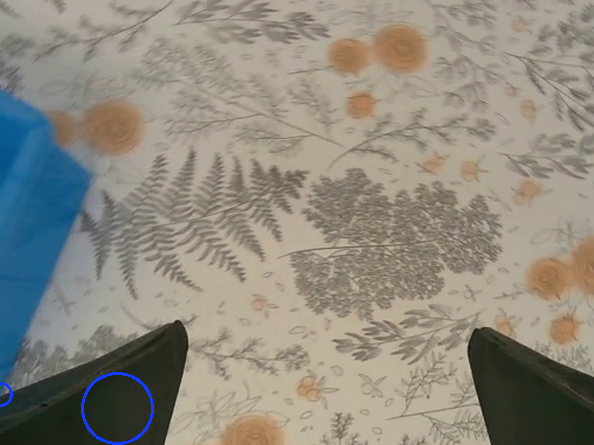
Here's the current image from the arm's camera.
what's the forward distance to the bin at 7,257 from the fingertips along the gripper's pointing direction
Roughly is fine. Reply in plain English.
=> 8 centimetres more.
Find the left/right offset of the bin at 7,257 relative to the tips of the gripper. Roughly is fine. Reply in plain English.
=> 17 centimetres left, approximately.
